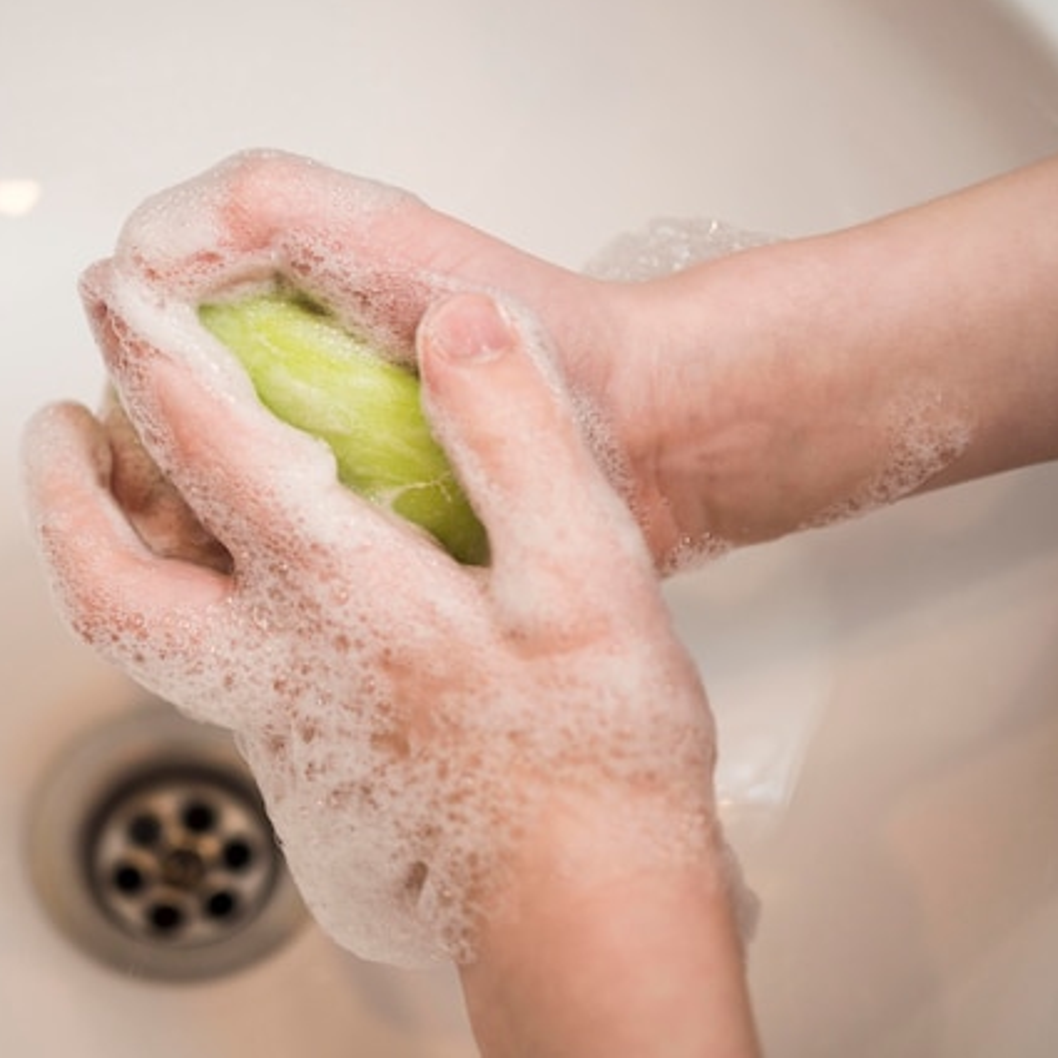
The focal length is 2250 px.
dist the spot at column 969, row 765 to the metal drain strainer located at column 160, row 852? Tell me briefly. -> Approximately 6.9 inches.
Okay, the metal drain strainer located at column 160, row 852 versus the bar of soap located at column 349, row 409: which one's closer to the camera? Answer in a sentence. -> The bar of soap is closest.
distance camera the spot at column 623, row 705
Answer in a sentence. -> Its depth is about 15.1 inches.
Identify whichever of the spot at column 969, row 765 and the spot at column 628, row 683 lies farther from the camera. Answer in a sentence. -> The farther one is the spot at column 969, row 765.
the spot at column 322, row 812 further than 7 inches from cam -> Yep
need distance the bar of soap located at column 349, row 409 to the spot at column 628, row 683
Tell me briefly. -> 2.8 inches
